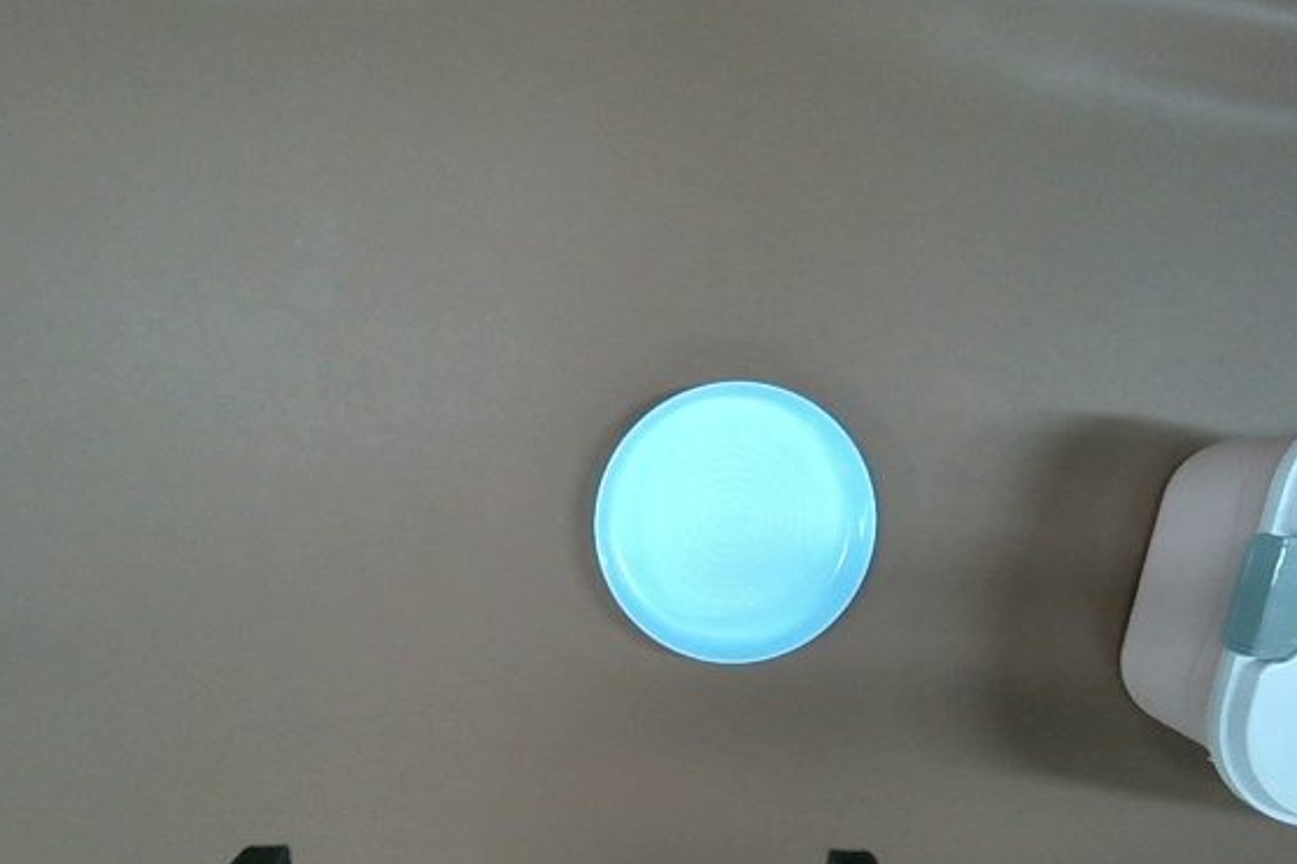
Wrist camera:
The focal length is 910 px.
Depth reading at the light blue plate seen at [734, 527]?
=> The light blue plate seen at [734, 527] appears at a camera distance of 610 mm.
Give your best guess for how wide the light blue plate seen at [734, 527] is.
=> The breadth of the light blue plate seen at [734, 527] is about 188 mm.
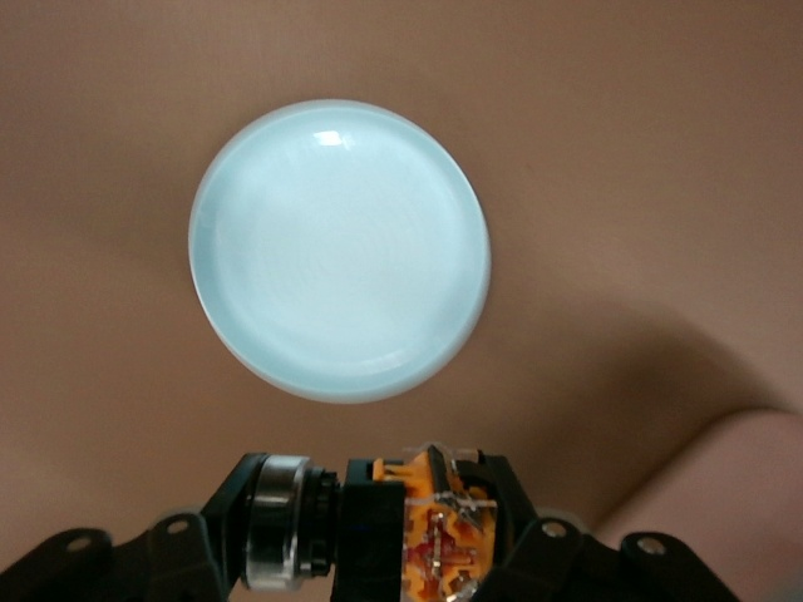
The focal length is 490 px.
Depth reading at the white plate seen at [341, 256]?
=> The white plate seen at [341, 256] appears at a camera distance of 320 mm.
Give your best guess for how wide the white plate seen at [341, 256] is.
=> The breadth of the white plate seen at [341, 256] is about 195 mm.
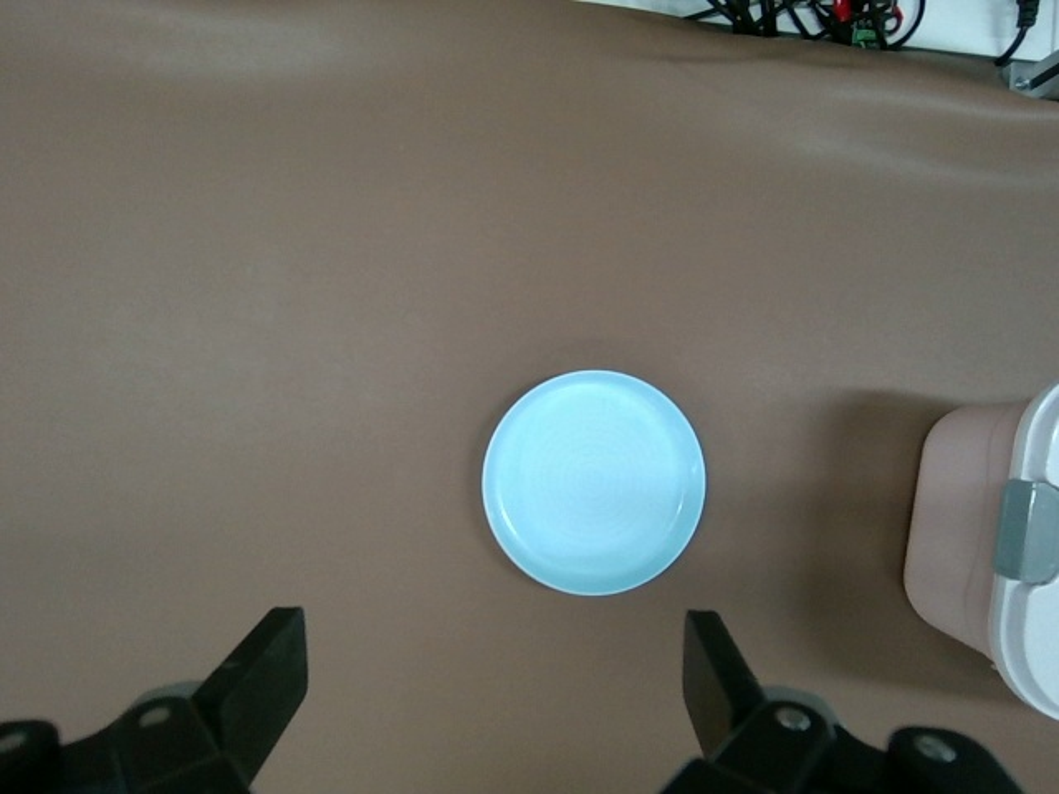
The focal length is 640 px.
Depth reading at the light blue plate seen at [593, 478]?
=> The light blue plate seen at [593, 478] appears at a camera distance of 545 mm.
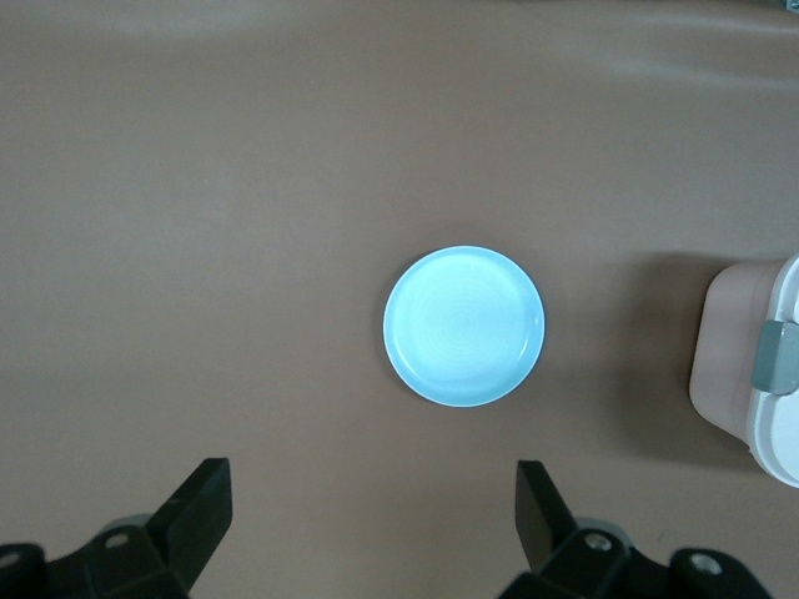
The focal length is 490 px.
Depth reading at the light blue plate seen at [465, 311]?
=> The light blue plate seen at [465, 311] appears at a camera distance of 571 mm.
